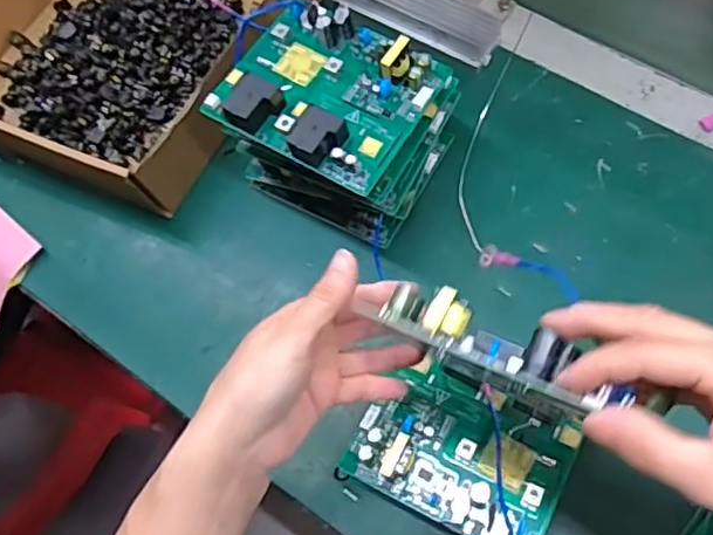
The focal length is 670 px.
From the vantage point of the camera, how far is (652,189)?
49.9cm

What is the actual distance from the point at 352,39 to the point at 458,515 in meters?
0.323

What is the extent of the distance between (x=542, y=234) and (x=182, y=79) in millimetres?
334

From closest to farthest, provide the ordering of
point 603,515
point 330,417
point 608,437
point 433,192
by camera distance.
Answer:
point 608,437 → point 603,515 → point 330,417 → point 433,192

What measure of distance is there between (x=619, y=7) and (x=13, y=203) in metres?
0.566

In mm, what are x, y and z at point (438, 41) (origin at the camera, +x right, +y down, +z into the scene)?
(72, -197, 572)

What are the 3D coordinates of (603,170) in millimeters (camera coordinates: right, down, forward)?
(199, -78, 513)

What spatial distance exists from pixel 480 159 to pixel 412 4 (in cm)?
16.4

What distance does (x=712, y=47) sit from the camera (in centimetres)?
54.8

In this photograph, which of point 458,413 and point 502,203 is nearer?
point 458,413

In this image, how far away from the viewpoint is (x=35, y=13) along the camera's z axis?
0.671 meters

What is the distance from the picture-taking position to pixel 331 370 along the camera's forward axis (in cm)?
36.7

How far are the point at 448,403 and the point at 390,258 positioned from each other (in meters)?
0.128

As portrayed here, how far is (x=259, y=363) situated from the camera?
0.313 m

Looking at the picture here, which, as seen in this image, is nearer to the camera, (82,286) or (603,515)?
(603,515)

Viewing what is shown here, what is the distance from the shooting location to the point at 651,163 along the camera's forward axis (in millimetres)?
507

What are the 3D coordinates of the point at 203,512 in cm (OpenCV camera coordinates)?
(-6.3, 10.4, 30.9)

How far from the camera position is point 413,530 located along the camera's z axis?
0.445 m

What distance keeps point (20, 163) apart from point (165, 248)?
162 mm

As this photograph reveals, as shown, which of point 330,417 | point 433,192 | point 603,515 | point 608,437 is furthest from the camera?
point 433,192

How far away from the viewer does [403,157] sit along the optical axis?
463mm

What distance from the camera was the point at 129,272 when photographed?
55.3 centimetres

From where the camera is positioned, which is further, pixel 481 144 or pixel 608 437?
pixel 481 144
